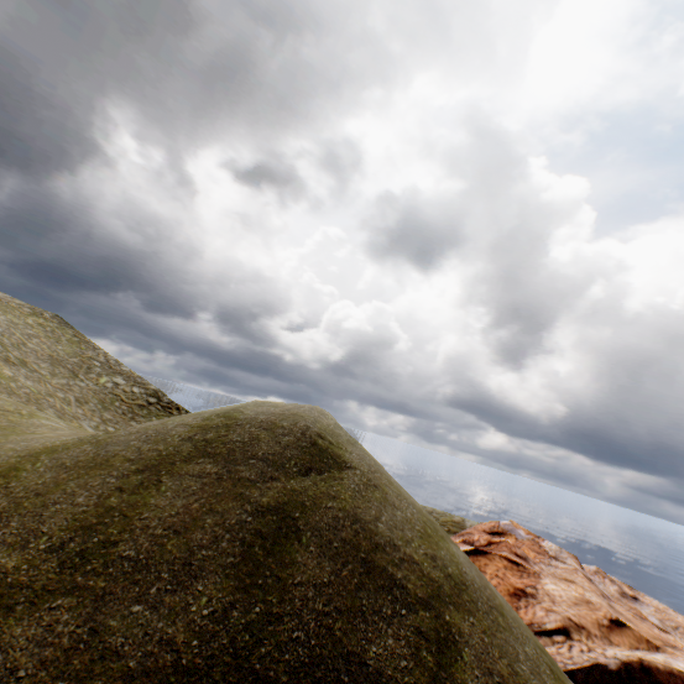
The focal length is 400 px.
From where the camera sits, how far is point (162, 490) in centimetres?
772

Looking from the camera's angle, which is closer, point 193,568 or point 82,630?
point 82,630

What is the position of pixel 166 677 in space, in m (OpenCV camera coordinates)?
(-2.23, 4.23, 4.96)

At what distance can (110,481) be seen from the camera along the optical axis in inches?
308

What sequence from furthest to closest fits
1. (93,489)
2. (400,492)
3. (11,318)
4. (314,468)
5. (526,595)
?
1. (11,318)
2. (526,595)
3. (400,492)
4. (314,468)
5. (93,489)

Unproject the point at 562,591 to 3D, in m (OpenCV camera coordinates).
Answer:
(8.58, 9.84, 16.04)

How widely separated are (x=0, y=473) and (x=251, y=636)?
6346mm

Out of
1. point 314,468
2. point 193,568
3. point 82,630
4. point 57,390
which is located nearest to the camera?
point 82,630

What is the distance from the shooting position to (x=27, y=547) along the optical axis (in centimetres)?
626

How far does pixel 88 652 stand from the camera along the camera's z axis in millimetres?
5023

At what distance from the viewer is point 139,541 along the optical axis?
658cm

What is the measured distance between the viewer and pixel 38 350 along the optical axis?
29.9 metres

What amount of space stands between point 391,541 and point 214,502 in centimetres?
352

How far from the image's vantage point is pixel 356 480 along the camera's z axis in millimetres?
9131

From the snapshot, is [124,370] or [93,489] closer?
[93,489]

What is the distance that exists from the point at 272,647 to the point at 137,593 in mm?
2148

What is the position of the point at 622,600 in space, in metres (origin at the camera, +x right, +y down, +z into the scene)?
(22.15, 20.58, 32.65)

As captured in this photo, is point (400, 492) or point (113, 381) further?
point (113, 381)

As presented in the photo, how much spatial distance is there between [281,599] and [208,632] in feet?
3.71

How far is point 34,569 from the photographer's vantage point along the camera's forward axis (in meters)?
5.92

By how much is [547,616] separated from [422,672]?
1147 cm

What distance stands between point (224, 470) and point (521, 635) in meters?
7.09

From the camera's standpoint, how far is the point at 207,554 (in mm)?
6526
